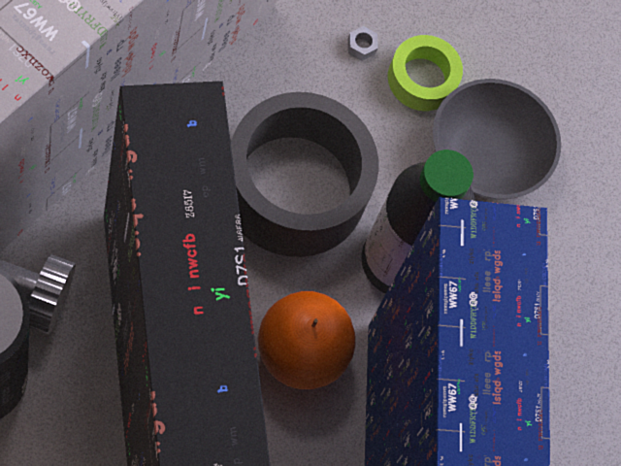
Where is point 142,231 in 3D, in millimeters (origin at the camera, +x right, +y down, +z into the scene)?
(-92, -1, 1016)

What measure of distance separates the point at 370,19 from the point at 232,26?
0.364 ft

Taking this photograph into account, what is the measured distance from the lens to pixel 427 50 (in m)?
1.294

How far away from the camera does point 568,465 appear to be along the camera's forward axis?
3.971 ft

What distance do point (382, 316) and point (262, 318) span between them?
0.089m

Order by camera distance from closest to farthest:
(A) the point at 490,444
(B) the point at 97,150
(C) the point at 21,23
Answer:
(A) the point at 490,444
(C) the point at 21,23
(B) the point at 97,150

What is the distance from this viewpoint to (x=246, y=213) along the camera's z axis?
3.953 ft

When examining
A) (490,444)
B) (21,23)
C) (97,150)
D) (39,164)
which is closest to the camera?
(490,444)

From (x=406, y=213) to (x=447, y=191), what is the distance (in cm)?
4.0

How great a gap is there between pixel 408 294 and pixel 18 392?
9.87 inches

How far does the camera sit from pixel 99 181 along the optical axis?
123.5 centimetres

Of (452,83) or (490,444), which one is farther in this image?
(452,83)

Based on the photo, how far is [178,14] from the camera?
3.731 ft

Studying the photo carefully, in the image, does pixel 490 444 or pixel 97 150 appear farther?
pixel 97 150

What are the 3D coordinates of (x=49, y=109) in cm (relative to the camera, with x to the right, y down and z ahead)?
(-15.0, -7.1, 107.5)

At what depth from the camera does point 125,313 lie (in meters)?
1.106

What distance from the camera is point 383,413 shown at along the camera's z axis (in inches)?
44.71

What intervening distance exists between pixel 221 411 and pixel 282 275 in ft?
0.836

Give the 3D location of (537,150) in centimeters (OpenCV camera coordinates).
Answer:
(15.6, -5.6, 128.0)

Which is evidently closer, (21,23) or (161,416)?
(161,416)

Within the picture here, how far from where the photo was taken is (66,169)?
1188 millimetres

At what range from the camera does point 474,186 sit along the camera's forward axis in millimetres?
1263

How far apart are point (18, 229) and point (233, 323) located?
25.1 cm
